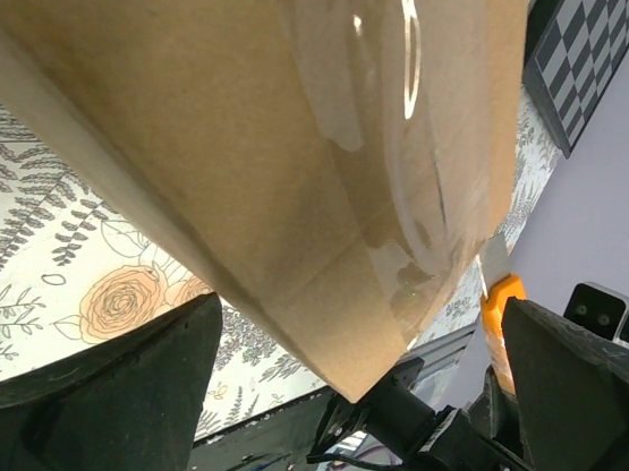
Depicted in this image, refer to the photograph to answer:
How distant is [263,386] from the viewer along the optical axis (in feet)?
1.160

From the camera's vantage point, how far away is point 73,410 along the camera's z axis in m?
0.077

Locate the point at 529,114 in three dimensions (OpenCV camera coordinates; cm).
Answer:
(23.3, -13.1, 50.6)

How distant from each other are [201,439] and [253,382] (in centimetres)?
4.9

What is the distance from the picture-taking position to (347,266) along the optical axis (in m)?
0.110

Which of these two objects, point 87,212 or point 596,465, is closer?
point 596,465

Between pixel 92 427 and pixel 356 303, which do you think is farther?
pixel 356 303

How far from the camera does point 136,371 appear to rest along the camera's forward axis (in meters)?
0.096

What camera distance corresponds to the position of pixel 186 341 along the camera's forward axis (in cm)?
11.9

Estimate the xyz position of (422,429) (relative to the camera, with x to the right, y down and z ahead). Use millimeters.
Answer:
(109, 196, 478)

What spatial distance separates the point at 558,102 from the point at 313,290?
19.18 inches

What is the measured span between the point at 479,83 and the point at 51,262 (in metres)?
0.165

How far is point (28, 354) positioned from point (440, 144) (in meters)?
0.183

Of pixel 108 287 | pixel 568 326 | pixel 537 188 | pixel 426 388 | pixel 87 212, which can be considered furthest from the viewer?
pixel 426 388

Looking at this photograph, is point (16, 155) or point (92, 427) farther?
point (16, 155)

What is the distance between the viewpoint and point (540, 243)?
725 mm

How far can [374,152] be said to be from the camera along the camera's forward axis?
9.6 cm

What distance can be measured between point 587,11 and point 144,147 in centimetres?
50.2

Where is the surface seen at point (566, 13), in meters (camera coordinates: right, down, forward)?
(0.214, -0.190, 0.394)

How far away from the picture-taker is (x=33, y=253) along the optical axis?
0.186 metres

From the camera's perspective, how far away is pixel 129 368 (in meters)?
0.095

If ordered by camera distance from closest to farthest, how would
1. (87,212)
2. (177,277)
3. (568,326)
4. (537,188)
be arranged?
(568,326) < (87,212) < (177,277) < (537,188)

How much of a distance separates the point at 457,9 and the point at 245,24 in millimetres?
51
